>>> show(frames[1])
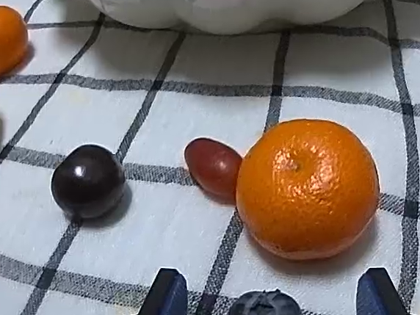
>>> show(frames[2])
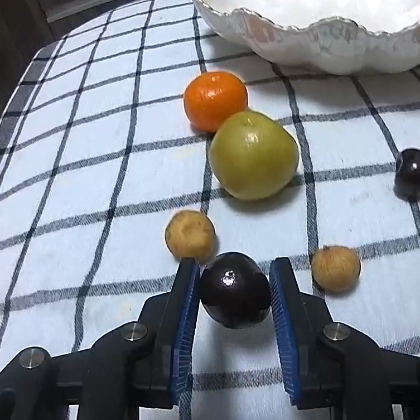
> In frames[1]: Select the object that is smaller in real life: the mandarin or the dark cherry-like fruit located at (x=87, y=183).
dark cherry-like fruit
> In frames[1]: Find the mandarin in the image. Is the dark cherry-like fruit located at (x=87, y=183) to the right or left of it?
left
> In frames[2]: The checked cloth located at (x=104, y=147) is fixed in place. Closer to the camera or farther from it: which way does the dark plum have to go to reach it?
farther
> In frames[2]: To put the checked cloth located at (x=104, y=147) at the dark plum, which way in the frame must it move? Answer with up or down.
down
